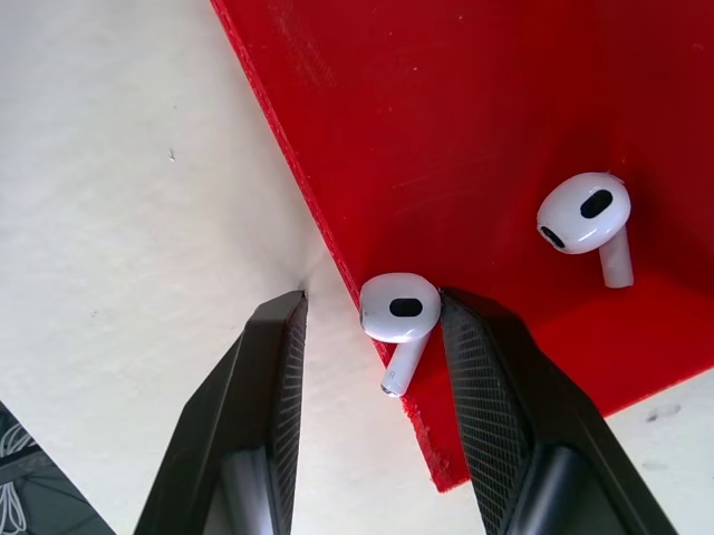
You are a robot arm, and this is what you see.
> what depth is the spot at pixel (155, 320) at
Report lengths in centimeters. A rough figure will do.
Estimated at 11 cm.
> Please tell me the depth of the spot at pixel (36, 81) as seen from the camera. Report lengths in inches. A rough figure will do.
Looks like 3 in.
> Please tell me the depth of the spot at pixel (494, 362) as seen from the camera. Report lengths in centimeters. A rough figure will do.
7 cm.
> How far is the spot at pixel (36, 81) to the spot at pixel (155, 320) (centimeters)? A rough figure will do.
I'd say 6 cm.
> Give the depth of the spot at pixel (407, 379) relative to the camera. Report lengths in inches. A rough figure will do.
Its depth is about 4 in.
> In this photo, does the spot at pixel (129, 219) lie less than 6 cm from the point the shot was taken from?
No
